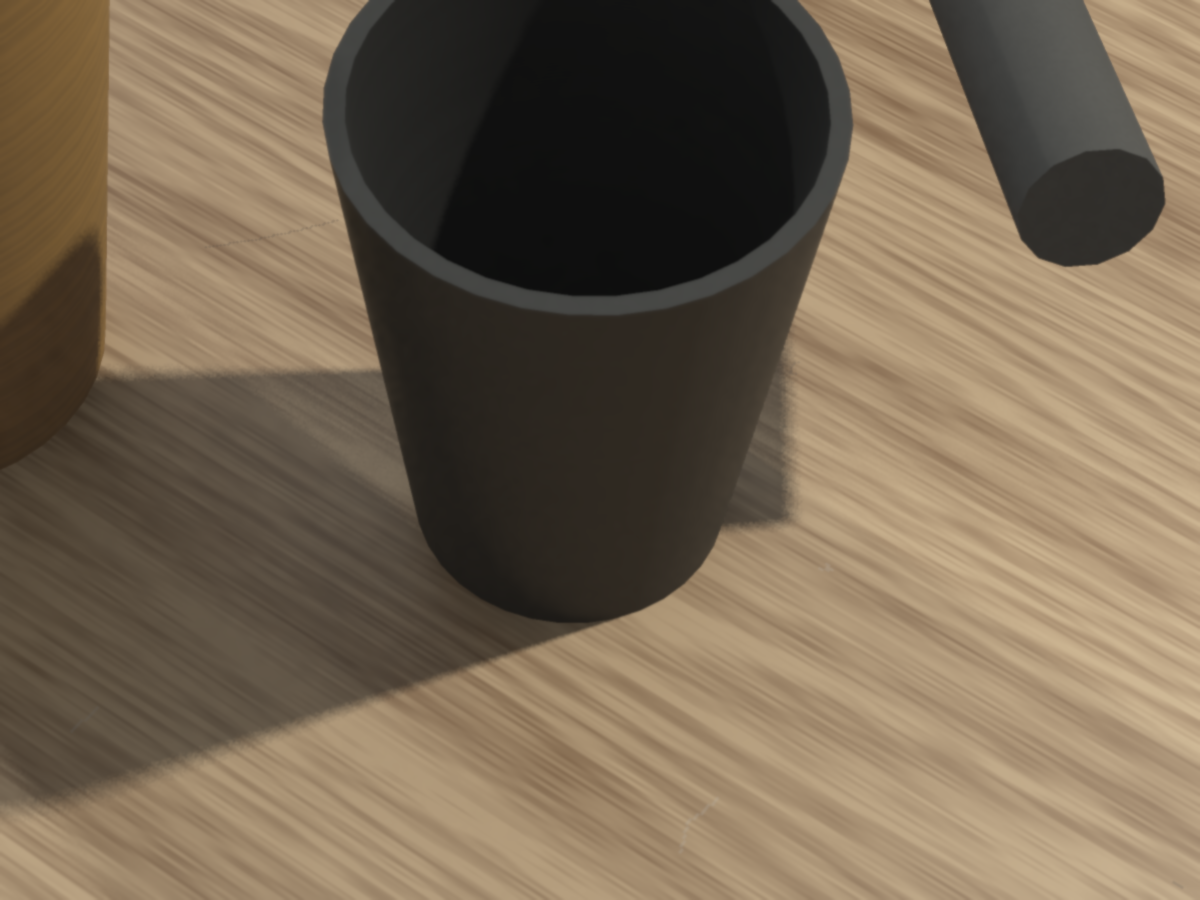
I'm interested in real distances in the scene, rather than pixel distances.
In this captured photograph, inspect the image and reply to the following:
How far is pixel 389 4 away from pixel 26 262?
0.068 m

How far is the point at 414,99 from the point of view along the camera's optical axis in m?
0.410

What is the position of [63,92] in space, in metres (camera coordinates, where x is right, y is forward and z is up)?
(-0.074, 0.396, 0.050)

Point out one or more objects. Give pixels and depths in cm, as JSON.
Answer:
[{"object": "cup", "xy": [581, 197], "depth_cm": 44.0}]

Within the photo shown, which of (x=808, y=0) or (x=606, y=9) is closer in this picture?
(x=606, y=9)

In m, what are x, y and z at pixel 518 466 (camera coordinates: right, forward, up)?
(-0.011, 0.402, -0.002)

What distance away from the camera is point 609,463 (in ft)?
1.310

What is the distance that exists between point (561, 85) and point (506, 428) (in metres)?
0.060

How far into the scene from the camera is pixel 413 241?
37.0 centimetres

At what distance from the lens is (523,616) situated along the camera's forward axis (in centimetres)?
44.5

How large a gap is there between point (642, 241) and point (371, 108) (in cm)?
6.2

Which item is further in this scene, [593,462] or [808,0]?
[808,0]

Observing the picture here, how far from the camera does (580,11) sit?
1.357 feet

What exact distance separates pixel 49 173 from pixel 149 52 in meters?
0.110

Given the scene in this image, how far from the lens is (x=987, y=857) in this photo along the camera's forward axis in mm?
423

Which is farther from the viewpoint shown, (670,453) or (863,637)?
(863,637)

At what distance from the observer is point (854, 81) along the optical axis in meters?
0.513

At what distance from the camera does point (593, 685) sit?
43.8cm
